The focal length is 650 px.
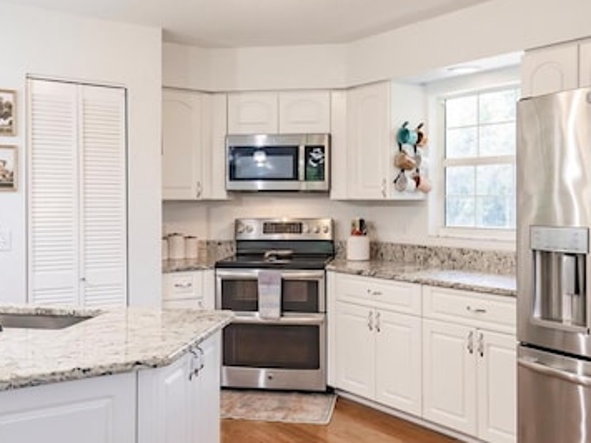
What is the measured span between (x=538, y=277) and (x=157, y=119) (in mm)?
2538

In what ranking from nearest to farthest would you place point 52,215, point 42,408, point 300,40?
point 42,408 → point 52,215 → point 300,40

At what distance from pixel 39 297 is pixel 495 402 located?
260 cm

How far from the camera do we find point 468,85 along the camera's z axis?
425 centimetres

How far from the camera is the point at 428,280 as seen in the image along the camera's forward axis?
12.1 feet

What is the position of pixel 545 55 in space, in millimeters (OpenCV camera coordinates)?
(1283, -853, 3369)

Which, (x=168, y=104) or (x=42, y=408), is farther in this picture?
(x=168, y=104)

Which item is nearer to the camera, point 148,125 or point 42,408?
point 42,408

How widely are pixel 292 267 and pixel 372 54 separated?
1.54 m

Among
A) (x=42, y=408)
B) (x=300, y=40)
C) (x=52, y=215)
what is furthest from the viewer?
(x=300, y=40)

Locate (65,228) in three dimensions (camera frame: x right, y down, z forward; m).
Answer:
(-1.37, 0.04, 3.86)

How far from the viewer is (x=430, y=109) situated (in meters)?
4.51

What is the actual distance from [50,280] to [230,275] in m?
1.18

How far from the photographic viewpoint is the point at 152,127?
417 centimetres

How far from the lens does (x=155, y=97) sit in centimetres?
419

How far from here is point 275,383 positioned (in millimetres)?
4421

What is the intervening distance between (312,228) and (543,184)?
7.78ft

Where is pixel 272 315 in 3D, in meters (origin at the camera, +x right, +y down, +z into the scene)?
(-0.16, 0.63, 4.38)

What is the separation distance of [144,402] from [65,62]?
2.60m

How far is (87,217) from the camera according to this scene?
12.9 feet

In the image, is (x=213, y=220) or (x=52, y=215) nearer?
(x=52, y=215)

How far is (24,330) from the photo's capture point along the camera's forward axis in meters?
2.22

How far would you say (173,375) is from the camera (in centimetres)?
204
